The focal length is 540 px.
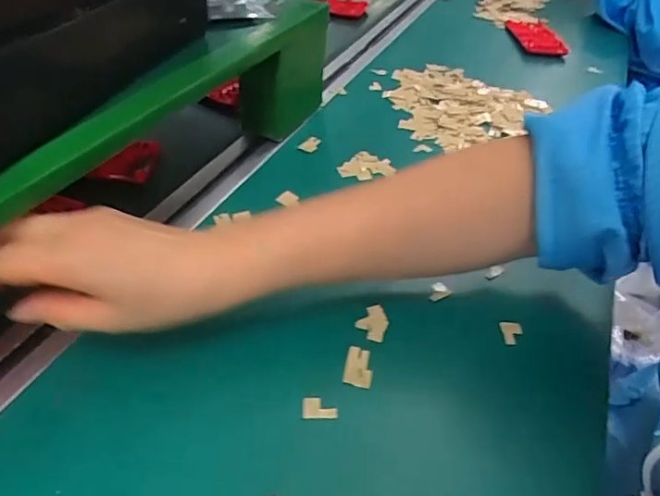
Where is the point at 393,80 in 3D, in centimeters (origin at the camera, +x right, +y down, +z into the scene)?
(7.4, -19.5, 62.8)

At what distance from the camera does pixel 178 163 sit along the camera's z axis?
2.031ft

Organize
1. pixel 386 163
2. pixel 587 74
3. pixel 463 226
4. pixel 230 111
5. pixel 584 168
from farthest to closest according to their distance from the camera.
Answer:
pixel 587 74 → pixel 230 111 → pixel 386 163 → pixel 463 226 → pixel 584 168

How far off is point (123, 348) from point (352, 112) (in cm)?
34.7

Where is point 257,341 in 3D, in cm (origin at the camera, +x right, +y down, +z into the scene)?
(-4.6, 6.0, 34.5)

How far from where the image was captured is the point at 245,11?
46.7 cm

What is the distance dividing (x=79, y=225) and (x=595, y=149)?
0.902 feet

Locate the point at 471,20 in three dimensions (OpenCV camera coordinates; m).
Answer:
(0.214, -0.343, 0.813)

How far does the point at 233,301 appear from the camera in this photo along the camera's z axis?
303 mm

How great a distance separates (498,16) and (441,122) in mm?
365

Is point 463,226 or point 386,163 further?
point 386,163

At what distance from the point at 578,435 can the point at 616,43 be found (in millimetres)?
641

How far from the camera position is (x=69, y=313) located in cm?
28.7

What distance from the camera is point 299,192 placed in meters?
0.461

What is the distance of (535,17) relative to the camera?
2.705 ft

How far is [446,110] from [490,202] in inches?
11.29

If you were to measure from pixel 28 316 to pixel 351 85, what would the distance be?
0.427 meters

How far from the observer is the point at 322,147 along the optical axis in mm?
512

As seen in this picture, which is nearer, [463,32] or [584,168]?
[584,168]

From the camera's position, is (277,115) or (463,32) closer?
(277,115)

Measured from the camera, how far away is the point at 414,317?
369mm

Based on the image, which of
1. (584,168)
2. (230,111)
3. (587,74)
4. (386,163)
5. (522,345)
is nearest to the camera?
(584,168)

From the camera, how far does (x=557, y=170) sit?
30.3 centimetres
